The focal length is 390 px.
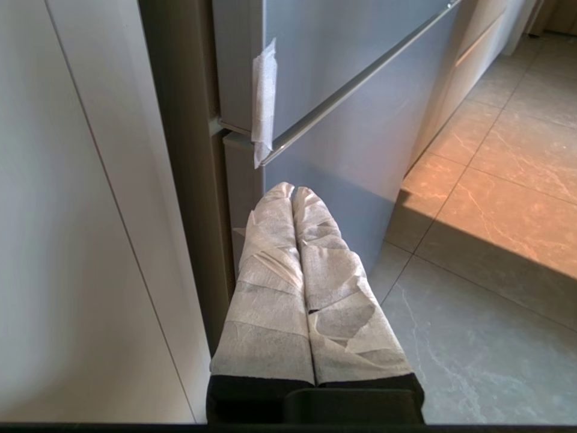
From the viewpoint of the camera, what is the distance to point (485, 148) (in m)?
1.73

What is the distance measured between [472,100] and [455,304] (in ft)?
4.04

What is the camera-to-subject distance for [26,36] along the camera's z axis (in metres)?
0.20

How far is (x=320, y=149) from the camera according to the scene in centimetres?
45.1

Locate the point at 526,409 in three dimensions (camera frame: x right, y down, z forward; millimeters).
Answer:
(571, 467, 985)

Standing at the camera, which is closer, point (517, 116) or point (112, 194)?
point (112, 194)

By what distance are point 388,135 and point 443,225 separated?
0.81m

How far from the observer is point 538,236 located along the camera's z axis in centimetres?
138.9

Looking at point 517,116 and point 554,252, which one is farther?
point 517,116

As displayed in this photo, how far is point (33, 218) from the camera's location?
25.4 cm

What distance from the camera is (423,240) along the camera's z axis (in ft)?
4.43

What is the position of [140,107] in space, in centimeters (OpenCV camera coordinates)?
(-11.6, -8.5, 29.8)

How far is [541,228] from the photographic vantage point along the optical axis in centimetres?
141.7

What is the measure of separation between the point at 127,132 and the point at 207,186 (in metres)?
0.11

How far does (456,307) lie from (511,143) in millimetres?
941

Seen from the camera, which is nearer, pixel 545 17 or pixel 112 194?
pixel 112 194

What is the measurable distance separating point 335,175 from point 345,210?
0.419ft

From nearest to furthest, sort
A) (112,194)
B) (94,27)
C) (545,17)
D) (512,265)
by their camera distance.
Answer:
(94,27) → (112,194) → (512,265) → (545,17)

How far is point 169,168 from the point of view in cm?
36.2

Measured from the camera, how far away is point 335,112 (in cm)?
44.7

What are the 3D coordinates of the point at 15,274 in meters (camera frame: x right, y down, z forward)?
(-0.193, 0.041, 0.260)

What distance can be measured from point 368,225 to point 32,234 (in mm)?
698

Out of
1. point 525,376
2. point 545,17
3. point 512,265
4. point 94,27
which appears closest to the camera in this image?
point 94,27
